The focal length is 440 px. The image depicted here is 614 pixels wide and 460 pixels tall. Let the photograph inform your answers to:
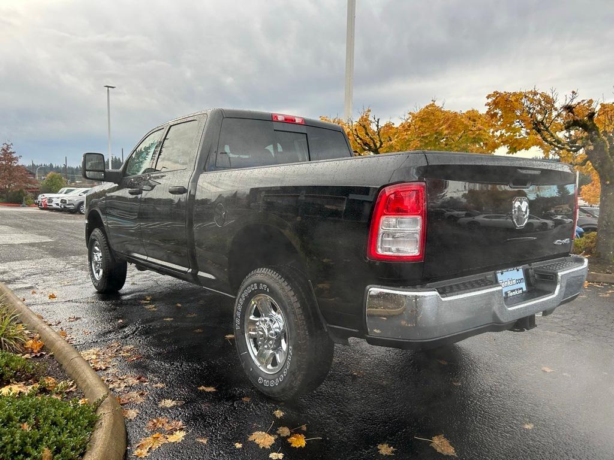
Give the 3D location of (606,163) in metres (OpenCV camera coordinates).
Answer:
(5.81, -1.29, 8.54)

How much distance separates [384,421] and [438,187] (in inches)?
61.0

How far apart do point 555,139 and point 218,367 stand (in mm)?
8798

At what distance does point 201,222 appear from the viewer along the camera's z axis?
144 inches

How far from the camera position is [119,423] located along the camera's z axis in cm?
257

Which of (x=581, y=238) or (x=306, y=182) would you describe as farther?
(x=581, y=238)

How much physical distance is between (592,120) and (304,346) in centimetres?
847

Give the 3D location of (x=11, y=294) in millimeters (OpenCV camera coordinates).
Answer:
(-3281, 716, 4891)

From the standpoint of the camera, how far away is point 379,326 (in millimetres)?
2311

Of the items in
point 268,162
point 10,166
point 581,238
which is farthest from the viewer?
point 10,166

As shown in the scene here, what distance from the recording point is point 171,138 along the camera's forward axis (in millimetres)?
4535

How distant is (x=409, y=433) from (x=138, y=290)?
4734mm

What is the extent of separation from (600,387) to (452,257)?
199 centimetres

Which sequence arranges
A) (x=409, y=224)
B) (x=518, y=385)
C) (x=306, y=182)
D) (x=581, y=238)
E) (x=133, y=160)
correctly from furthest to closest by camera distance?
1. (x=581, y=238)
2. (x=133, y=160)
3. (x=518, y=385)
4. (x=306, y=182)
5. (x=409, y=224)

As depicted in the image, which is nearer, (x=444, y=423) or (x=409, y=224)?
(x=409, y=224)

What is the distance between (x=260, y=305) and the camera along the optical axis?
314cm

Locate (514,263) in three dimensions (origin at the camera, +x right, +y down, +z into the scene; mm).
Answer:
(1361, 222, 2883)

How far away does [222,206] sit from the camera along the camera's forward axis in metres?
3.41

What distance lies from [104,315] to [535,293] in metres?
4.36

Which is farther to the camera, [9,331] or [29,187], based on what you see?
[29,187]

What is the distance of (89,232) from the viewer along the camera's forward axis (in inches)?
245

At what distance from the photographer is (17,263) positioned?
8398 mm

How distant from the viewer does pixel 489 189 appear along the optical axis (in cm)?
261
